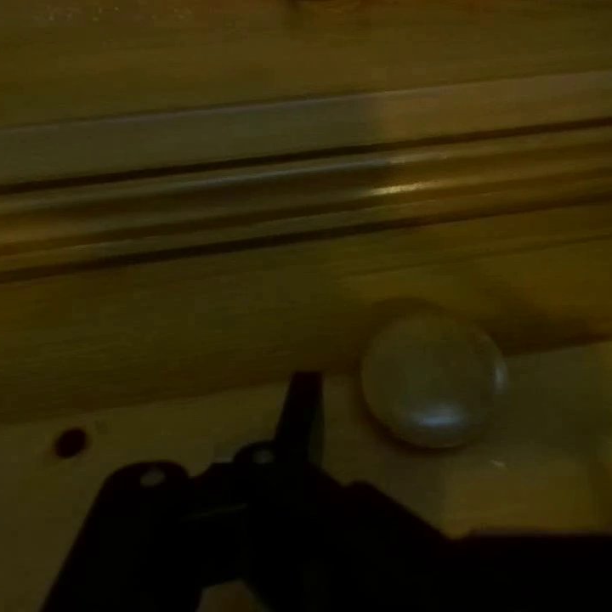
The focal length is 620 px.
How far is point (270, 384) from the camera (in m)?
0.202
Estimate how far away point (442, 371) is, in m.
0.193
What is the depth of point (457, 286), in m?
0.229
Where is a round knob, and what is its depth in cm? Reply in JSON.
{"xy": [431, 380], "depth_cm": 19.0}
